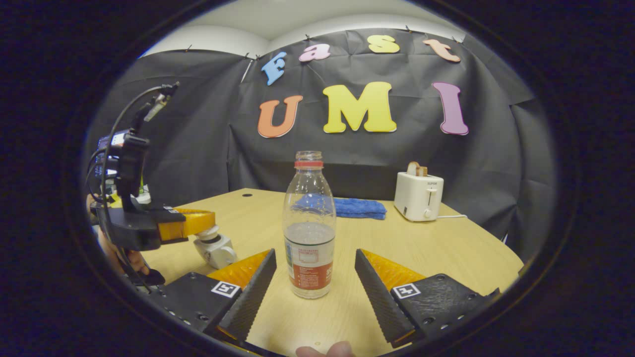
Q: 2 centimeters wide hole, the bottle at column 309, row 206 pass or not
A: no
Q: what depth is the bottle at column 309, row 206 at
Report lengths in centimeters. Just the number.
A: 15.9
